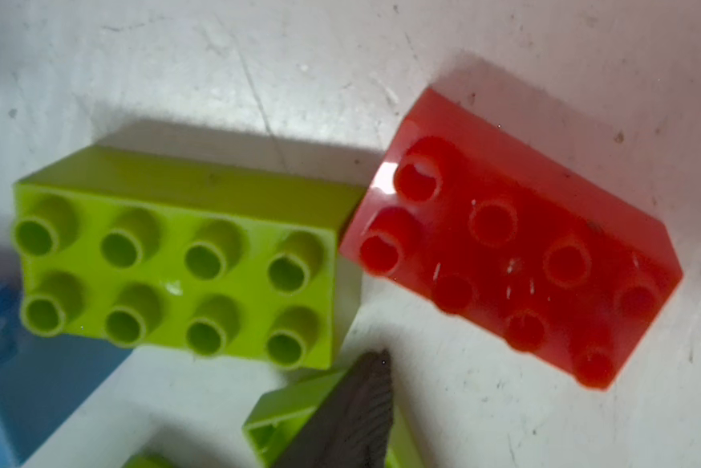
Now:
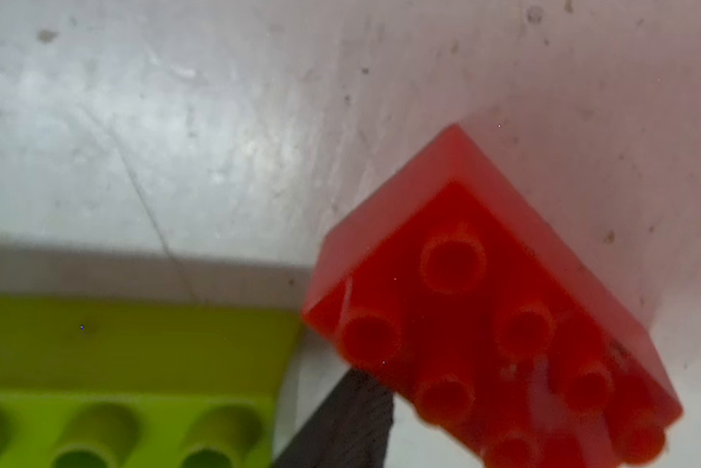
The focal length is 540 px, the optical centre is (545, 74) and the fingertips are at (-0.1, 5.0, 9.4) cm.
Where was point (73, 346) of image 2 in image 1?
[203, 188]
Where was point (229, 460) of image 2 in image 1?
[303, 271]
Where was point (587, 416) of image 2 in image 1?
[589, 292]
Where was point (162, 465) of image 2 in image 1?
[257, 271]
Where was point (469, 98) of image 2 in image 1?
[490, 7]
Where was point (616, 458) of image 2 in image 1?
[617, 319]
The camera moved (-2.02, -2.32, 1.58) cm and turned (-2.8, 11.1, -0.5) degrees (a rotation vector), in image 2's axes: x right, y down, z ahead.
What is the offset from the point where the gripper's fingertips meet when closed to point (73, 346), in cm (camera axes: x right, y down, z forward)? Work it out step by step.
Match in image 1: (203, 188)
Lens distortion: small
With the camera's turn undone = (203, 188) rotated by (2.8, -11.1, 0.5) degrees = (37, 173)
Parallax in y = 173 − 346 = -173 px
Pixels from centre = 173 − 74 = 99 px
Depth = (focal length × move down − pixels from centre × move ahead) ÷ parallax = (540 × (-2.32) − 99 × 1.58) ÷ (-173) = (-1252.8 − 156.42) ÷ (-173) = -1409.22 ÷ (-173) = 8.1 cm
Right of the camera ≈ -7.1 cm
Down from the camera ≈ 3.9 cm
Offset = (right, down, depth) − fingertips = (-7.1, 3.9, 8.1) − (-0.1, 5.0, 9.4) = (-7.0, -1.1, -1.3) cm
Between the fingers? no
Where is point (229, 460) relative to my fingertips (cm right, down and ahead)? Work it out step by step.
Match in image 1: (303, 271)
Lens distortion: small
With the camera's turn undone = (303, 271) rotated by (2.8, -11.1, 0.5) degrees = (168, 260)
Parallax in y = 260 − 460 = -200 px
Pixels from centre = 260 − 74 = 186 px
Depth = (focal length × move down − pixels from centre × move ahead) ÷ parallax = (540 × (-2.32) − 186 × 1.58) ÷ (-200) = (-1252.8 − 293.88) ÷ (-200) = -1546.68 ÷ (-200) = 7.7 cm
Right of the camera ≈ -4.5 cm
Down from the camera ≈ 5.2 cm
Offset = (right, down, depth) − fingertips = (-4.5, 5.2, 7.7) − (-0.1, 5.0, 9.4) = (-4.4, 0.2, -1.7) cm
Between the fingers? maybe
